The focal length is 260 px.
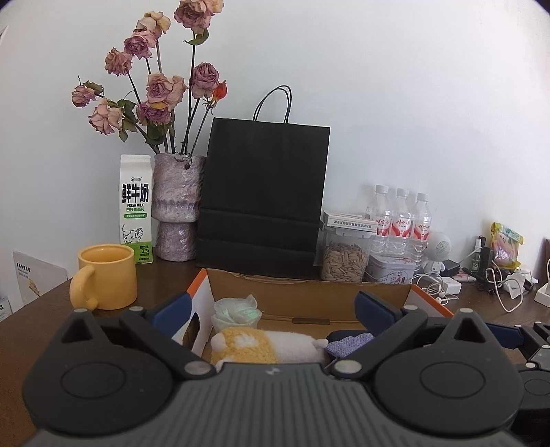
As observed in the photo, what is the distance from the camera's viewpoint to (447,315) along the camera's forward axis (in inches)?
10.50

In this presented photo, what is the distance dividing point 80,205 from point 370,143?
879mm

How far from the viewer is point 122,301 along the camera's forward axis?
32.6 centimetres

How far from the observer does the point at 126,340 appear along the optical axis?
0.078 meters

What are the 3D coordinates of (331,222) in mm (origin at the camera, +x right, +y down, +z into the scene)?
(108, -14, 466)

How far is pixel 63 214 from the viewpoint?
653 mm

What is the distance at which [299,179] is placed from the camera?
0.514 meters

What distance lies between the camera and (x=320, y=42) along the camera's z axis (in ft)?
1.817

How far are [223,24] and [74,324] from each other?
782 mm

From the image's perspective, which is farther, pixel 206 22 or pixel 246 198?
pixel 246 198

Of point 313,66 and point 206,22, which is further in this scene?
point 313,66

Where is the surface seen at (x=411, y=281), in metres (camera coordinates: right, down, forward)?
(0.325, 0.122, 0.533)

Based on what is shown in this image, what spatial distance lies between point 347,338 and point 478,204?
0.700 meters

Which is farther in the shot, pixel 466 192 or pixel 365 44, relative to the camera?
pixel 466 192

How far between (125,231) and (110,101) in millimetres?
274

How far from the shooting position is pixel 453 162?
603 millimetres

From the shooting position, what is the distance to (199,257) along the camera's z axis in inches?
21.61
